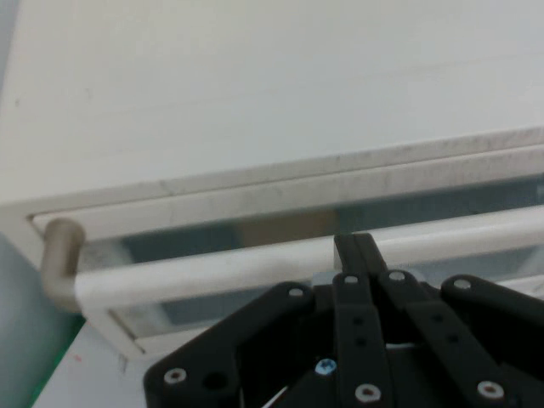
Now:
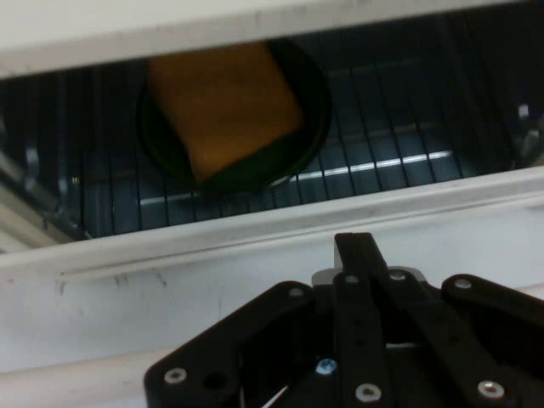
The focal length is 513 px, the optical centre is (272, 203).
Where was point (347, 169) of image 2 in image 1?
hidden
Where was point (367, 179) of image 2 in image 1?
hidden
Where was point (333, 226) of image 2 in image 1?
hidden
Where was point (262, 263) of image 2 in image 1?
hidden
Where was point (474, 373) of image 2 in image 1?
on the gripper
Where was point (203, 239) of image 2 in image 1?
hidden
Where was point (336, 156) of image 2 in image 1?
hidden
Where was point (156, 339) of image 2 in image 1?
out of view
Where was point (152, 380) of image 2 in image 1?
on the gripper
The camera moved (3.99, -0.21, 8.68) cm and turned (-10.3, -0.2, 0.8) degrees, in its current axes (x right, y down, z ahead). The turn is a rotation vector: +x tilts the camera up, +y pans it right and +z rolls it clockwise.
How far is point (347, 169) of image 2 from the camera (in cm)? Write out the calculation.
Same point in image 1: hidden, so can't triangulate
Estimated depth ≈ 43.7 cm
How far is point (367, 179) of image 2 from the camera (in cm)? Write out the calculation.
Same point in image 1: hidden, so can't triangulate
Estimated depth ≈ 43.4 cm
